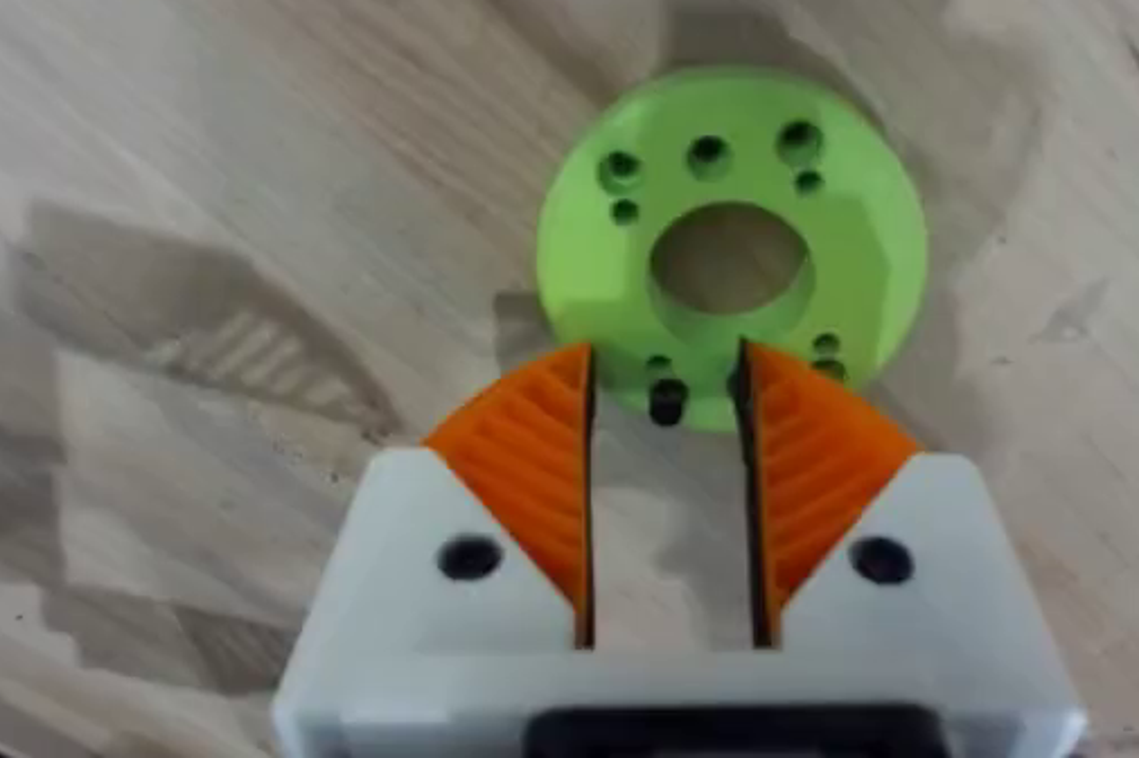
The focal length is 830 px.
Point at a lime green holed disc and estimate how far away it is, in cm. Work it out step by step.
Position in the image: (722, 136)
Endpoints: (544, 303), (910, 181)
Size in the image = sqrt((910 - 544)^2 + (303 - 181)^2) = 386 px
True size: about 9.2 cm
Distance = focal length * true size / size in the image = 830 * 9.2 / 386 = 19.8 cm
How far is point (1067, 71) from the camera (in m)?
0.178
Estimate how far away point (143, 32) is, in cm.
18.5
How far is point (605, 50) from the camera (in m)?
0.182
